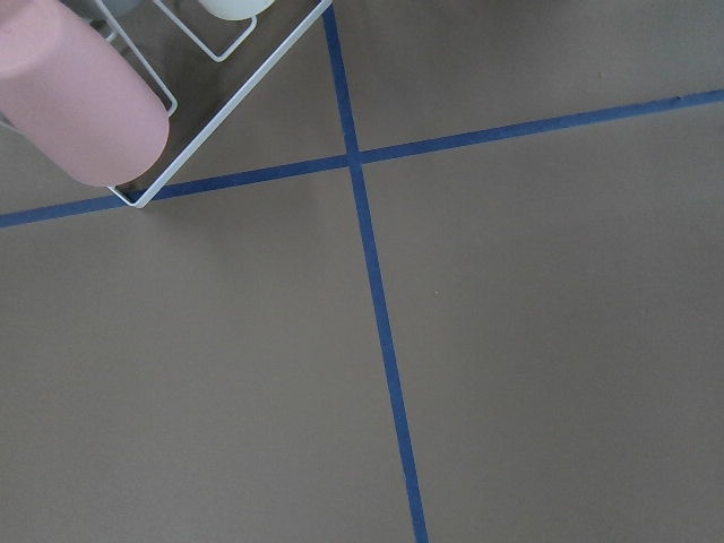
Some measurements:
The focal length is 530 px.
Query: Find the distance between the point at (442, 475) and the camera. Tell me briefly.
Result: That's 41.3 cm.
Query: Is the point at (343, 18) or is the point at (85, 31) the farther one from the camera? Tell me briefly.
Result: It would be the point at (343, 18).
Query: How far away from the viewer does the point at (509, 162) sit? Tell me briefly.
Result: 41.7 cm.
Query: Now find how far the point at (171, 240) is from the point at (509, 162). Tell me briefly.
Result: About 27.2 cm.
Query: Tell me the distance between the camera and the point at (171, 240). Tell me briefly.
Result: Its depth is about 40.9 cm.
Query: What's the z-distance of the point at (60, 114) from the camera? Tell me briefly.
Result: Maybe 28.1 cm.
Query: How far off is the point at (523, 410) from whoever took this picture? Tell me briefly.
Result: I'd say 41.5 cm.
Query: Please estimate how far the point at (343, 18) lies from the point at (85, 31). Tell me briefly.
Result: Roughly 20.6 cm.
